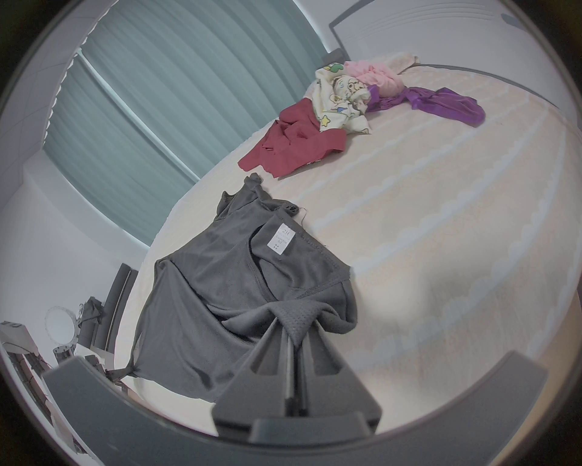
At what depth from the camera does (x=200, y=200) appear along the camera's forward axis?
0.68m

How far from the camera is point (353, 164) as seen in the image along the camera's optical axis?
231 millimetres

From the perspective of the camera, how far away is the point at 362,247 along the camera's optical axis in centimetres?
15.1

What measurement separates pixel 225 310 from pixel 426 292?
22.5 cm

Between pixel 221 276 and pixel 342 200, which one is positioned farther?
pixel 221 276

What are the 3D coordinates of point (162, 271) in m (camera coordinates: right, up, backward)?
(-0.414, -0.125, -0.416)

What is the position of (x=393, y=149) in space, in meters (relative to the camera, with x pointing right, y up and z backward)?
(0.161, 0.131, -0.202)

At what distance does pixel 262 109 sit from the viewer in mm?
1199

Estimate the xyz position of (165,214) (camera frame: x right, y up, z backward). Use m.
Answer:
(-1.662, 0.241, -1.735)

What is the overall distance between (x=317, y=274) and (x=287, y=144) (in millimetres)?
280

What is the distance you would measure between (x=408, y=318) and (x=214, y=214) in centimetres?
49.3

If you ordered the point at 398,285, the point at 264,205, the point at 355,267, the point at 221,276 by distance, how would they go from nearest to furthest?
the point at 398,285 → the point at 355,267 → the point at 221,276 → the point at 264,205

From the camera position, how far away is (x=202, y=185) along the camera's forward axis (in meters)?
0.94

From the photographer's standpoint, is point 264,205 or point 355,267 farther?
point 264,205

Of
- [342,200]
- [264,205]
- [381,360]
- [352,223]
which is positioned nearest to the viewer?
[381,360]

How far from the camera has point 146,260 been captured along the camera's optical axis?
798mm

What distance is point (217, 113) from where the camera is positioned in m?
1.13

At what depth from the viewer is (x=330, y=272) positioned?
0.15 m

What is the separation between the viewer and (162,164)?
1300mm

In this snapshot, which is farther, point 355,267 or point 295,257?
point 295,257

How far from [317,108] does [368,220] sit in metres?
0.31

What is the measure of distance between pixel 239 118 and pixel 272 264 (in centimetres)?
155.4

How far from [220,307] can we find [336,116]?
375 millimetres
